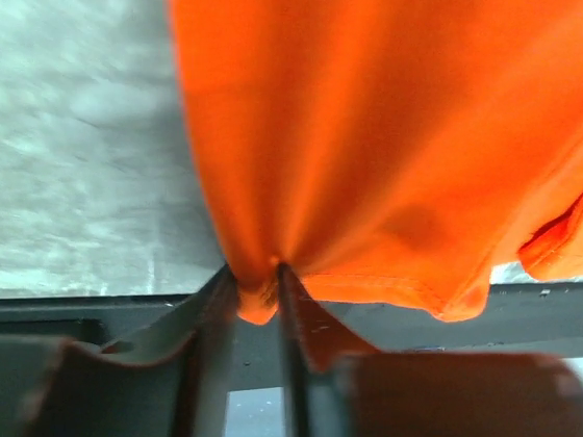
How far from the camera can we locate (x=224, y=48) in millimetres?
77

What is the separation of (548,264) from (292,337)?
0.113m

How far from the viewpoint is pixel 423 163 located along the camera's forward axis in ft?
0.348

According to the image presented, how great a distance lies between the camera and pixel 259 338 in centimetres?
19.6

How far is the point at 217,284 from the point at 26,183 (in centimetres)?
5.6

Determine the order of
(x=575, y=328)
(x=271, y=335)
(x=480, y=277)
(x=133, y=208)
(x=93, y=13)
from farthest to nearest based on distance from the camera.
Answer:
(x=575, y=328), (x=271, y=335), (x=480, y=277), (x=133, y=208), (x=93, y=13)

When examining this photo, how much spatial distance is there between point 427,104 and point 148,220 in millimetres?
82

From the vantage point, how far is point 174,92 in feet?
0.281

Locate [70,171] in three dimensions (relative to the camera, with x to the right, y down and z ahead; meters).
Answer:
(-0.055, -0.012, 0.099)

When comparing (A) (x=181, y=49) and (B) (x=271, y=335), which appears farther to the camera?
(B) (x=271, y=335)

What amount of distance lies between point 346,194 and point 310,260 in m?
0.028

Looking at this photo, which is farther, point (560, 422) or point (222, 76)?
point (222, 76)

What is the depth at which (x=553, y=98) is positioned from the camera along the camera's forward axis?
9.9cm

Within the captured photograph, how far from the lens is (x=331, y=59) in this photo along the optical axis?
3.23 inches

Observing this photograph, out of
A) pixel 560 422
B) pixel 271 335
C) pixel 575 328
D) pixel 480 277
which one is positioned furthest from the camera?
pixel 575 328

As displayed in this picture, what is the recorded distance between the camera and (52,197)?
0.105 metres

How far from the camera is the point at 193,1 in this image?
0.070 m

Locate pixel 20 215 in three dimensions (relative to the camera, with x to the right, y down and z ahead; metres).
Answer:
(-0.075, -0.001, 0.108)

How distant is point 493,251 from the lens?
0.443ft

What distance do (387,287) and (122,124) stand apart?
0.334 feet

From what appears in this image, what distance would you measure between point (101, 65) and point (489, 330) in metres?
0.243

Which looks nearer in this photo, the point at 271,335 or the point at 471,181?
the point at 471,181

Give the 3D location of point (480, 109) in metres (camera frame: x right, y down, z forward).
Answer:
(0.044, -0.025, 0.096)
